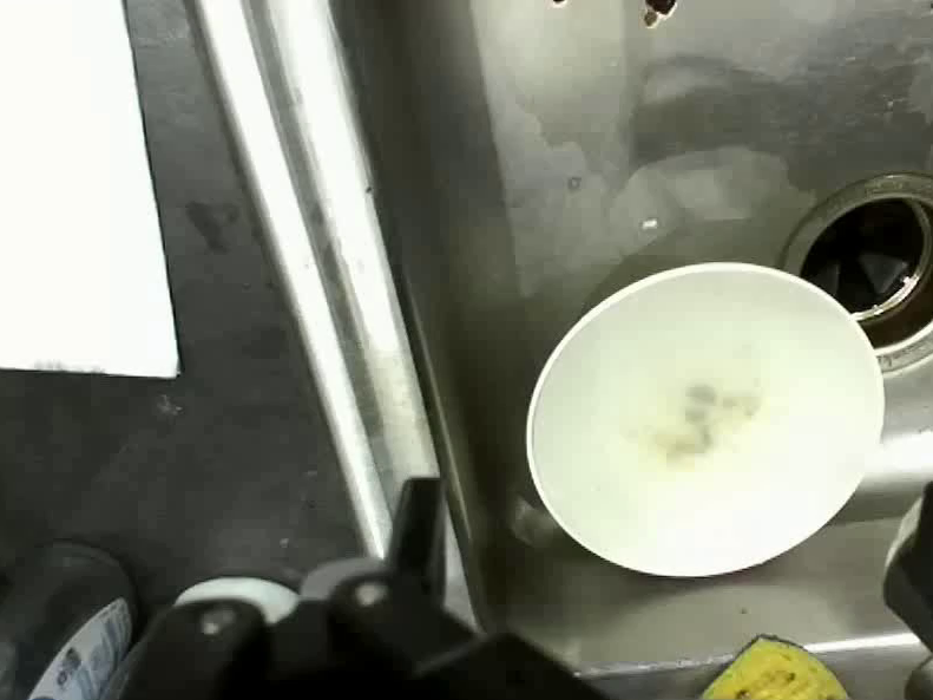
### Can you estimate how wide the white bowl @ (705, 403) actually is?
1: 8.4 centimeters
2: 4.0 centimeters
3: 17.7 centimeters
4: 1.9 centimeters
3

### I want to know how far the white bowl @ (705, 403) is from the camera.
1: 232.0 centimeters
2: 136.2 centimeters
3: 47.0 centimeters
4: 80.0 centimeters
3

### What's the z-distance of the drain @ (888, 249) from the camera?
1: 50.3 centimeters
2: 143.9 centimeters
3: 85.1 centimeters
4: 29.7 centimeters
1

